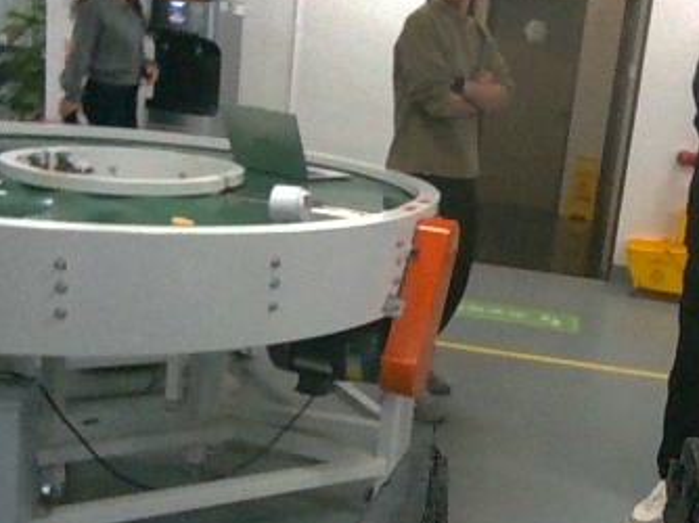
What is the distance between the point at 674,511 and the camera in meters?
0.096

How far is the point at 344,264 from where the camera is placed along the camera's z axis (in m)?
1.817

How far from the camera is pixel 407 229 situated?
2000mm

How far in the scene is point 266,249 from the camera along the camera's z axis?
1684mm

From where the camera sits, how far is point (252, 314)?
1.690m

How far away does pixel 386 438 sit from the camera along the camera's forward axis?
221.6cm

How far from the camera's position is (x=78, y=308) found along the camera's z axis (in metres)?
1.573

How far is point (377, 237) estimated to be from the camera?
1.898m

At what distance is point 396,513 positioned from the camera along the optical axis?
8.2 cm
